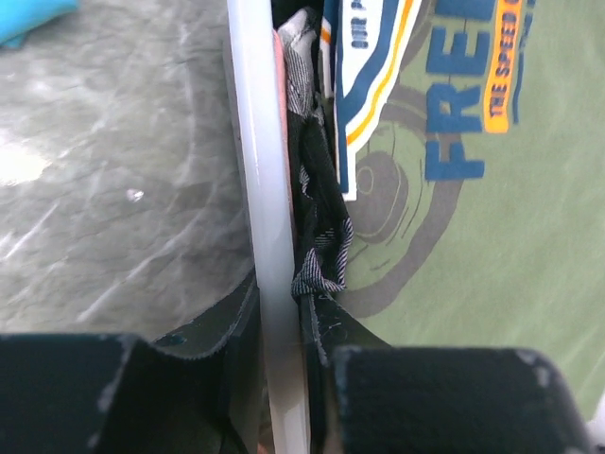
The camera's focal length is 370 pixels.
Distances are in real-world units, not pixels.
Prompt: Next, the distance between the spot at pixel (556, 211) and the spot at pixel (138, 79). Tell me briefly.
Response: Close to 21.6 centimetres.

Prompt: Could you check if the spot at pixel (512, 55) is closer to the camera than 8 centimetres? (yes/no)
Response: no

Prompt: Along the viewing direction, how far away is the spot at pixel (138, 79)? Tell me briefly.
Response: That's 18.3 centimetres.

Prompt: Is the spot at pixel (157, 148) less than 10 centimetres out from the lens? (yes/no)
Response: no

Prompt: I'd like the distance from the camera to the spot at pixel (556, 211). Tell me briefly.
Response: 17.8 centimetres.

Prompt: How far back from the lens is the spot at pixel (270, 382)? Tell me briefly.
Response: It's about 11.2 centimetres away.

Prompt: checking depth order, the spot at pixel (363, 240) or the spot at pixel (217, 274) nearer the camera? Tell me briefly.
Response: Should be the spot at pixel (363, 240).

